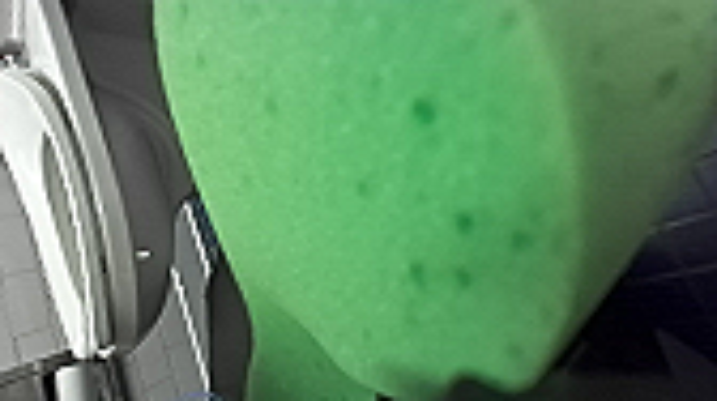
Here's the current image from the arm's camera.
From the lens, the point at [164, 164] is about 0.734 m away.
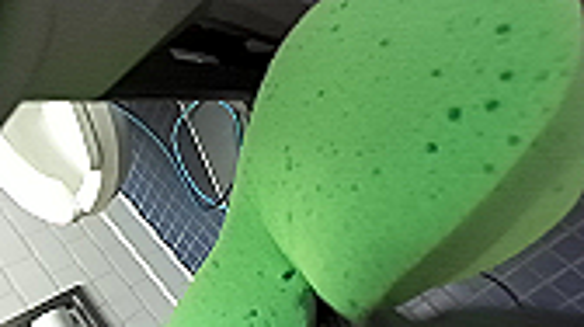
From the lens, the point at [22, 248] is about 0.853 m away.
